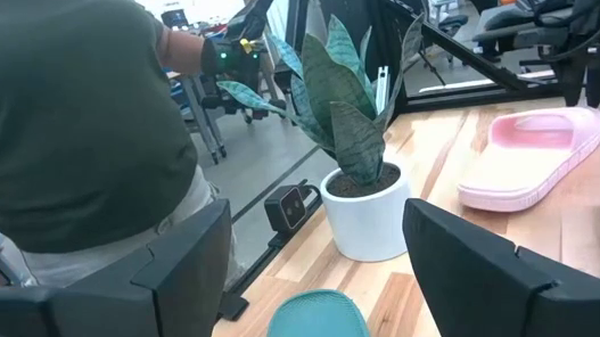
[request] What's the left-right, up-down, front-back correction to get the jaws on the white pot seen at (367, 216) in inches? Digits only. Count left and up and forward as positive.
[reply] (-2.8, -5.2, 8.6)
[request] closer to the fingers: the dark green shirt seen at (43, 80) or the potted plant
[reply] potted plant
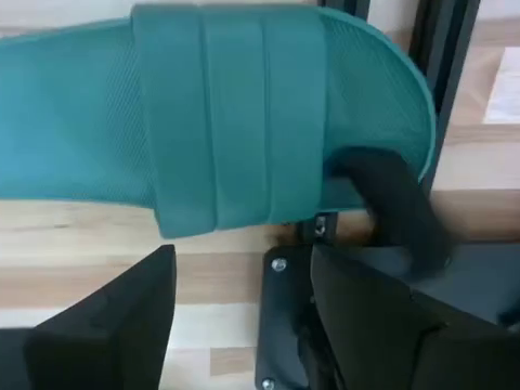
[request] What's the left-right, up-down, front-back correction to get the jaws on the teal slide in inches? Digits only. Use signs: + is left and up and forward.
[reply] (0.9, 1.5, 1.8)
